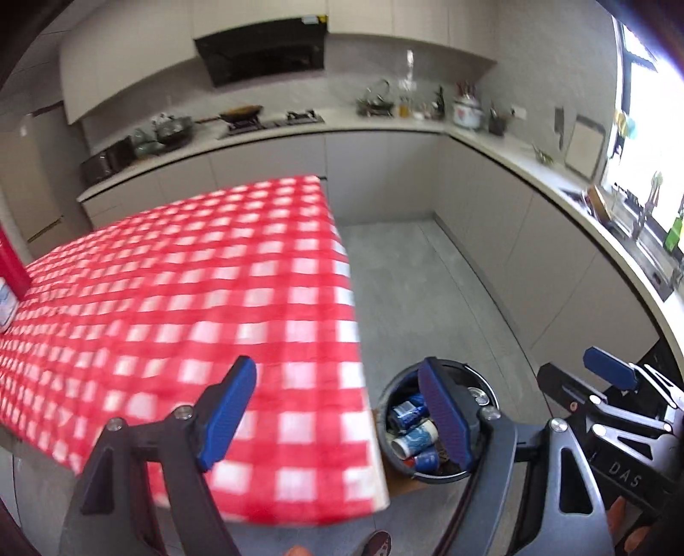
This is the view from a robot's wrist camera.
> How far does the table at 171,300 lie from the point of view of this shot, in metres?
approx. 0.354 m
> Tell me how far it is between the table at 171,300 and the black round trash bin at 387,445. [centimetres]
approx. 43.7 cm
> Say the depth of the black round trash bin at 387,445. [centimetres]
approx. 39.8 cm
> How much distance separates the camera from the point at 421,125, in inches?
approx. 56.8 in
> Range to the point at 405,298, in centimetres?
approx. 149.9 cm
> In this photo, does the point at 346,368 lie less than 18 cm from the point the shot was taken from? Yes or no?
no
